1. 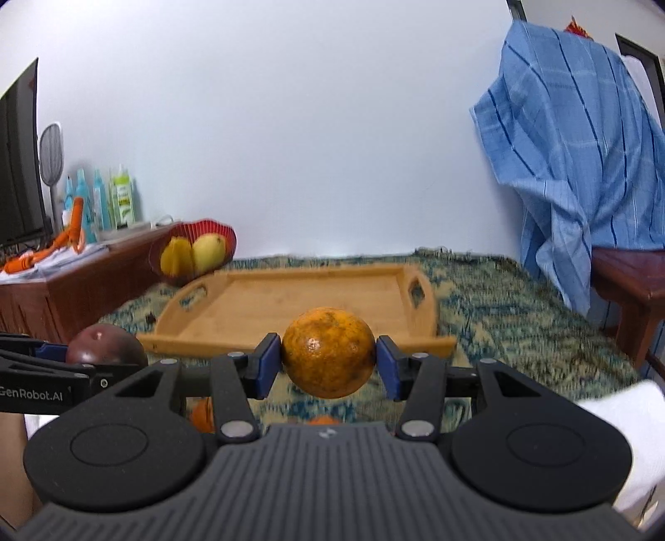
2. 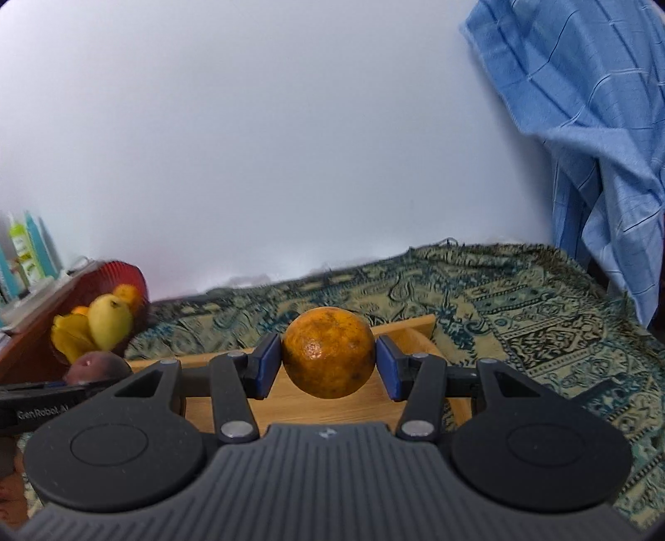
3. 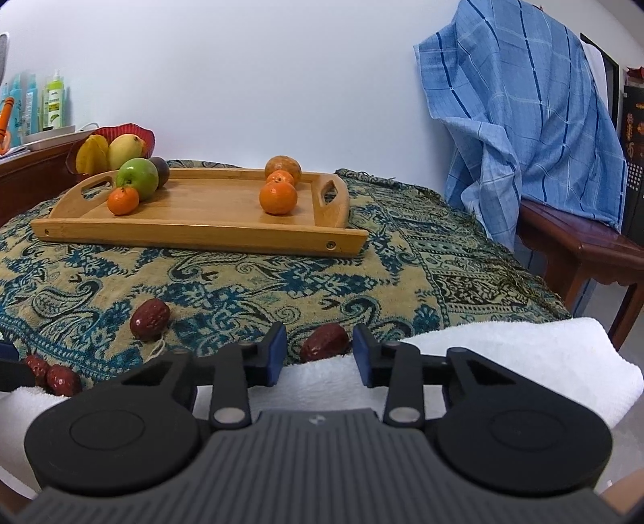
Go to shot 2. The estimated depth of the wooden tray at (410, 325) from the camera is 27.1 centimeters.
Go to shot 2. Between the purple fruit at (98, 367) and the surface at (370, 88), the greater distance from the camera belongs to the surface at (370, 88).
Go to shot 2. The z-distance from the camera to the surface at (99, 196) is 52.8 centimeters.
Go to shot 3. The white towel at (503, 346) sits 16.2 centimeters from the camera.
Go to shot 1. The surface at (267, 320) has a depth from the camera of 40.6 centimeters.
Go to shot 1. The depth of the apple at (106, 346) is 15.7 centimeters.
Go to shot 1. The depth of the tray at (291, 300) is 45.9 centimeters.
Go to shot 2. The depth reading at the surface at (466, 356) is 24.7 centimeters.
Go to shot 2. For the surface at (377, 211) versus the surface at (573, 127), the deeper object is the surface at (377, 211).
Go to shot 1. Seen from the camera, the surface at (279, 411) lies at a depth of 25.5 centimeters.
